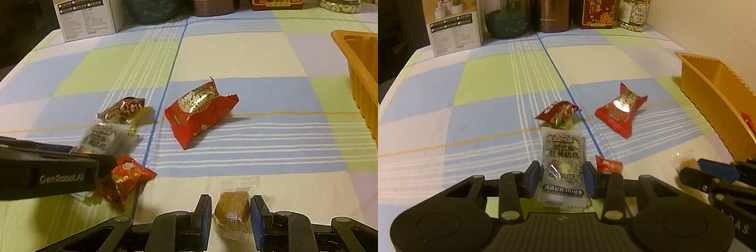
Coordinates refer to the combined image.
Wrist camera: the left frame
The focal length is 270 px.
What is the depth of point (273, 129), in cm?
24.9
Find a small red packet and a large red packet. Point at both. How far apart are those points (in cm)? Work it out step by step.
Small red packet: at (126, 180), depth ≈ 19.7 cm
Large red packet: at (197, 112), depth ≈ 23.7 cm
Difference in the image plane ≈ 7.7 cm
Depth difference = 23.7 - 19.7 = 4.0 cm
Total distance = √(difference in the image plane² + depth difference²) = √(7.7² + 4.0²) = 8.7 cm
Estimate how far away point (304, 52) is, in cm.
36.2
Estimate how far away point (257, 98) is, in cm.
28.7
